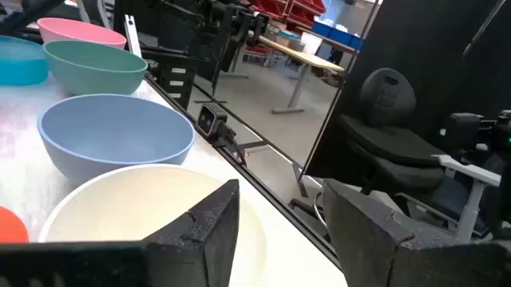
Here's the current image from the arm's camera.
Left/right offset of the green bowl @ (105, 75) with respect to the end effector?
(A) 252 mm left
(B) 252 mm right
(A)

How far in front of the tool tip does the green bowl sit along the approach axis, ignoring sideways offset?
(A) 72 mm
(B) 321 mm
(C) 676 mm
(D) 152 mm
(B)

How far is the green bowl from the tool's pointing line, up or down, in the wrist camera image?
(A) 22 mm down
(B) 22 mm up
(B)

